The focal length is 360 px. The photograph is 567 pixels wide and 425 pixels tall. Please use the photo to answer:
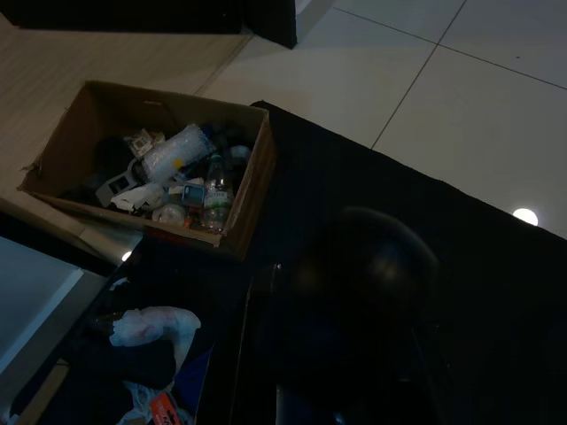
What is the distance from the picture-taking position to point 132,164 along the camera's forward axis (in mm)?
694

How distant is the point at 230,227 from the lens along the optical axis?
56.1 centimetres

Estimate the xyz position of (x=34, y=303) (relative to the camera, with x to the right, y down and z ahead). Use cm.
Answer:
(-41.3, 15.7, 59.5)

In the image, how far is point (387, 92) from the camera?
0.808 m

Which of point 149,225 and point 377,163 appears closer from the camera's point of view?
point 149,225

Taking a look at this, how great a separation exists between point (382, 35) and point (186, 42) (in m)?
0.508

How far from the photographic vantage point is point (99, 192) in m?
0.676

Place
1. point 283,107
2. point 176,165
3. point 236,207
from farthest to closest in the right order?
point 283,107
point 176,165
point 236,207

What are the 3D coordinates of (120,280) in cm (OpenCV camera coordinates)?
(-31.1, 13.6, 68.9)

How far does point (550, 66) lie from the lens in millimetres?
777

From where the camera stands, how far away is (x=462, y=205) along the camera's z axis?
2.199 ft

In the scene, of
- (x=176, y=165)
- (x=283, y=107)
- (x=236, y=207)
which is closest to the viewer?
(x=236, y=207)

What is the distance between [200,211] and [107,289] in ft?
0.792

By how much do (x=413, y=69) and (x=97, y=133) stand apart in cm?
72.4

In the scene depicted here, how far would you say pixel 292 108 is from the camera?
2.696 ft

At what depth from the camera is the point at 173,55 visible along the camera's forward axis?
93.7 cm

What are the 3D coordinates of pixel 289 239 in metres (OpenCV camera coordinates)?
(0.016, 0.058, 0.687)

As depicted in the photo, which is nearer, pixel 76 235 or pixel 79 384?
pixel 79 384

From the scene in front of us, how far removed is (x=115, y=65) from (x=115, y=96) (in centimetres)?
28.4

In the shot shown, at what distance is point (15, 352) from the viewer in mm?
601

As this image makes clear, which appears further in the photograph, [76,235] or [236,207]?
[76,235]

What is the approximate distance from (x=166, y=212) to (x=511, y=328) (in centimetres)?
62.2

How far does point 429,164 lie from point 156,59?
0.731m
